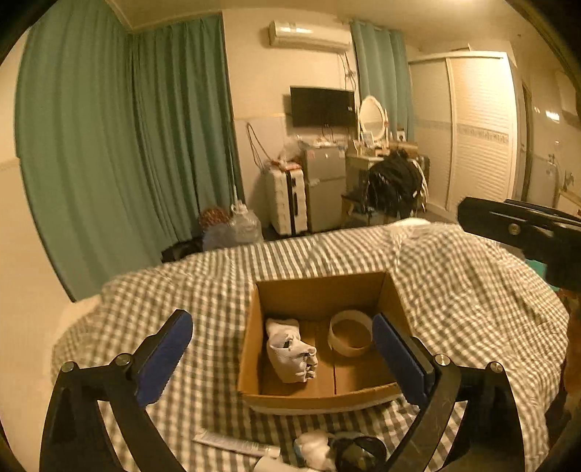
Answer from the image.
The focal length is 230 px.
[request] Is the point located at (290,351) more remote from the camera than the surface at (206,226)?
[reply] No
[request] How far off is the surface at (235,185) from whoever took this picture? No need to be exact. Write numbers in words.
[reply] Two hundred twenty-one centimetres
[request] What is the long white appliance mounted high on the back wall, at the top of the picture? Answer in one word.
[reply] Aircon
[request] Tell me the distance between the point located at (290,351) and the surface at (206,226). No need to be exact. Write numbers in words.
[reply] Two hundred five centimetres
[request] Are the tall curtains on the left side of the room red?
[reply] No, they're green.
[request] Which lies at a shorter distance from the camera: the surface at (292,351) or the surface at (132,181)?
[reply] The surface at (292,351)
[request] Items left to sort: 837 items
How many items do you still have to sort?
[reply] 837 items
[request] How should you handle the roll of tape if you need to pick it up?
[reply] Grip it gently by its ring-shaped wall and lift it straight up so it clears the sides around it.
